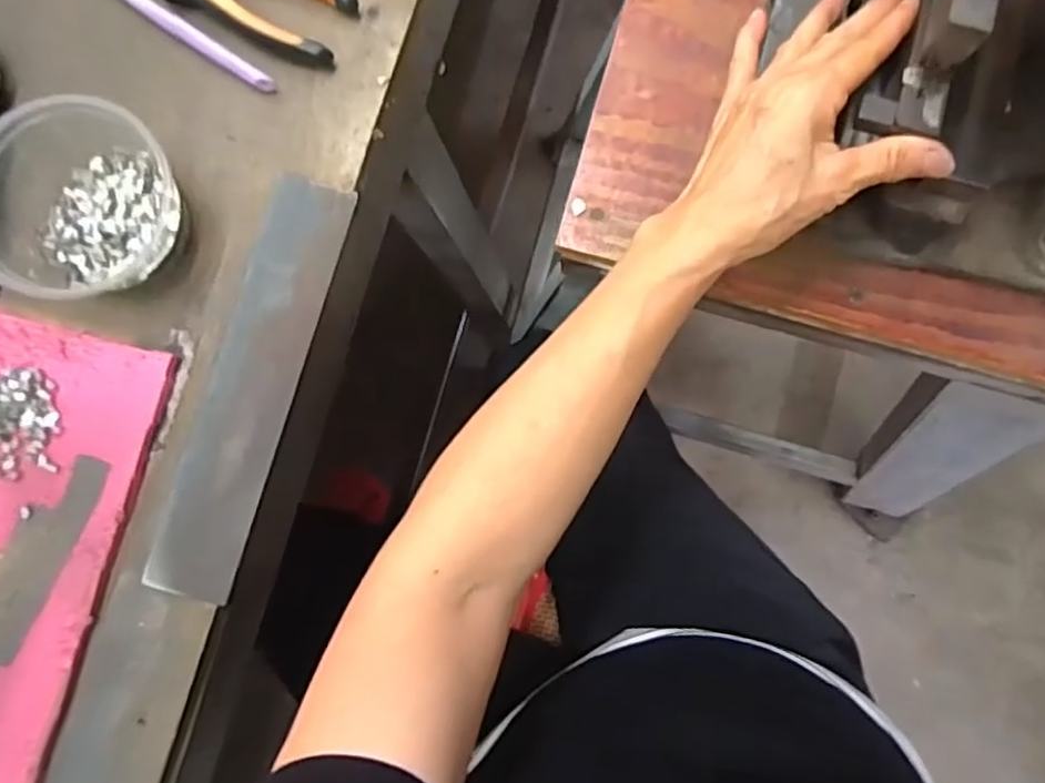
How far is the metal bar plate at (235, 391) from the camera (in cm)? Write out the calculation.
Edges: (314, 181), (182, 595)
Actual size: about 25.3 cm
Size in the image = sqrt((314 - 182)^2 + (595 - 181)^2) = 435 px
Focal length: about 680 px
Depth = focal length * actual size / size in the image = 680 * 25.3 / 435 = 39.5 cm
